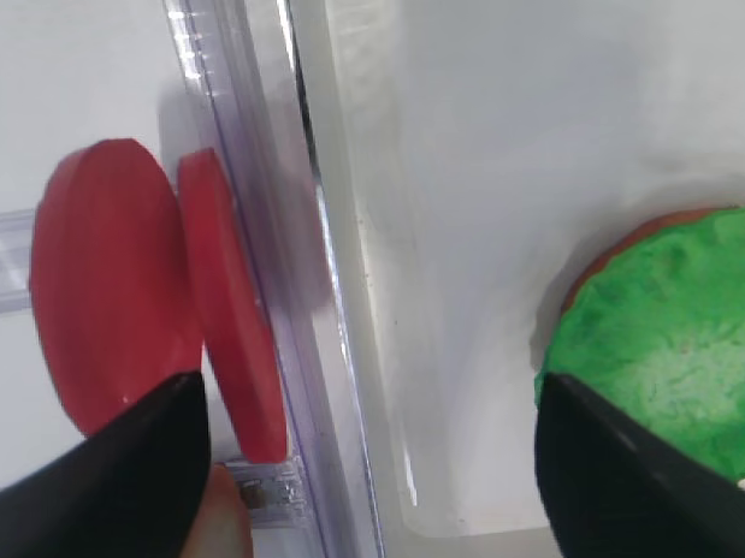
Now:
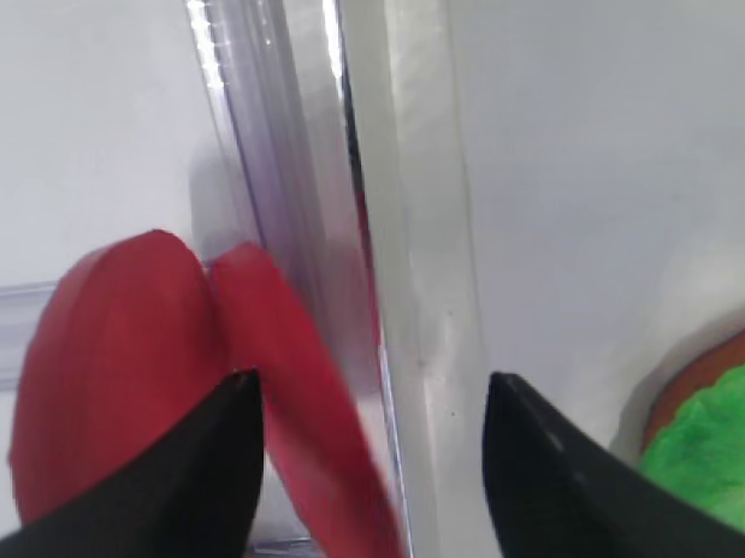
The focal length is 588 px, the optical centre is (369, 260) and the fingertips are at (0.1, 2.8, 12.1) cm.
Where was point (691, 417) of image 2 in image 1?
[586, 300]
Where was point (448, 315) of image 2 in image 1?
[386, 230]
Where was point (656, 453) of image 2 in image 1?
[562, 335]
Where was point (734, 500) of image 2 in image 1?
[630, 376]
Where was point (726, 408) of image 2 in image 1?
[612, 288]
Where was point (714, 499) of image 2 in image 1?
[613, 376]
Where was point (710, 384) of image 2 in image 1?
[600, 270]
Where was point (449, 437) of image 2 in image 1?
[394, 343]
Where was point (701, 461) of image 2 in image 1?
[599, 342]
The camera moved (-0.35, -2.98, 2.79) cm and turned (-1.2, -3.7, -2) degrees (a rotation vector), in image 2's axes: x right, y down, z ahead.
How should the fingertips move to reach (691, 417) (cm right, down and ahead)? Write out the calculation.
Match in image 1: (586, 300)
Lens distortion: small
Corrected for the turn = (586, 300) rotated by (1.2, 3.7, 2) degrees = (629, 297)
Parallax in y = 297 - 417 = -120 px
Pixels from centre = 297 - 260 = 37 px
Depth = (focal length × move down - pixels from centre × move ahead) / parallax = (588 × (-2.98) - 37 × 2.79) / (-120) = (-1752.24 - 103.23) / (-120) = -1855.47 / (-120) = 15.5 cm
Right of the camera = (x - centre x) × depth / focal length = (691 - 369) × 15.5 / 588 = 8.5 cm
Down from the camera = (y - centre y) × depth / focal length = (417 - 260) × 15.5 / 588 = 4.1 cm
Offset = (right, down, depth) - fingertips = (8.5, 4.1, 15.5) - (0.1, 2.8, 12.1) = (8.4, 1.3, 3.4) cm
If I closed now, would that point be between the fingertips? no
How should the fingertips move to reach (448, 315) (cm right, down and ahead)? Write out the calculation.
Match in image 1: (386, 230)
Lens distortion: small
Corrected for the turn = (386, 230) rotated by (1.2, 3.7, 2) degrees = (425, 219)
Parallax in y = 219 - 315 = -96 px
Pixels from centre = 219 - 260 = -41 px
Depth = (focal length × move down - pixels from centre × move ahead) / parallax = (588 × (-2.98) - (-41) × 2.79) / (-96) = (-1752.24 - (-114.39)) / (-96) = -1637.85 / (-96) = 17.1 cm
Right of the camera = (x - centre x) × depth / focal length = (448 - 369) × 17.1 / 588 = 2.3 cm
Down from the camera = (y - centre y) × depth / focal length = (315 - 260) × 17.1 / 588 = 1.6 cm
Offset = (right, down, depth) - fingertips = (2.3, 1.6, 17.1) - (0.1, 2.8, 12.1) = (2.2, -1.2, 5.0) cm
If I closed now, would that point be between the fingertips? no
